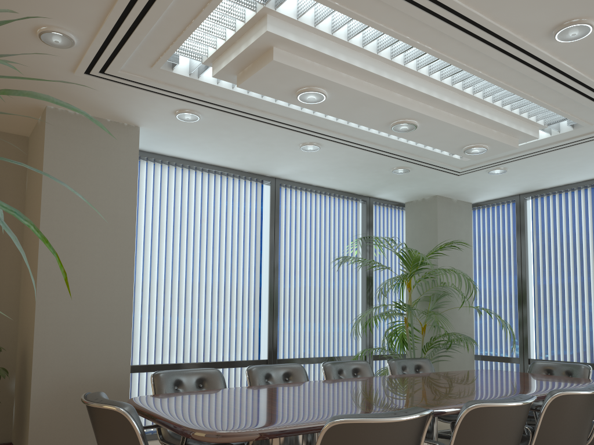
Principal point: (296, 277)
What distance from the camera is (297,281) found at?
665 cm

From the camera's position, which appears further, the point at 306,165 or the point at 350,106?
the point at 306,165

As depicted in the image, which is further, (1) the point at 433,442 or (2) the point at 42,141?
(2) the point at 42,141

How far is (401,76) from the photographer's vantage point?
3619 mm

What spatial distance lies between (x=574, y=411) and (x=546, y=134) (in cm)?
286

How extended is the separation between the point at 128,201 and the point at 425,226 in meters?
4.32

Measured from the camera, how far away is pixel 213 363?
5.78m

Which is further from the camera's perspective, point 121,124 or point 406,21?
point 121,124

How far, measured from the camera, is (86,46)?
132 inches

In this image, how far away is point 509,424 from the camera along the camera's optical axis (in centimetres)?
273

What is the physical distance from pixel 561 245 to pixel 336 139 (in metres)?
3.68

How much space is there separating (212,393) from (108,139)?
100 inches

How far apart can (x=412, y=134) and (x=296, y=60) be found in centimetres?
150

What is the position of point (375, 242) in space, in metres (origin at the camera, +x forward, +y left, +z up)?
(7.46, -1.15, 0.50)

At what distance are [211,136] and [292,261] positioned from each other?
2154mm

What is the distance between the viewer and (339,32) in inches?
127

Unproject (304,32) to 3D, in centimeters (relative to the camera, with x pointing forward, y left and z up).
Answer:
(313, -5, 150)

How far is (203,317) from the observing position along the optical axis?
230 inches

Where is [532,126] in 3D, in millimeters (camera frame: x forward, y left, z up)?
(4603, -2122, 1354)

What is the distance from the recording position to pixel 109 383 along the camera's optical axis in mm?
4465

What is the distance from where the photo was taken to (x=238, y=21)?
10.3 ft

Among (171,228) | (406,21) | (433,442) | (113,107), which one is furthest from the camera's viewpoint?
(171,228)

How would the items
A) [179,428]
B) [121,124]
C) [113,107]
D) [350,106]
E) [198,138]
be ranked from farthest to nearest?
[198,138], [121,124], [113,107], [350,106], [179,428]
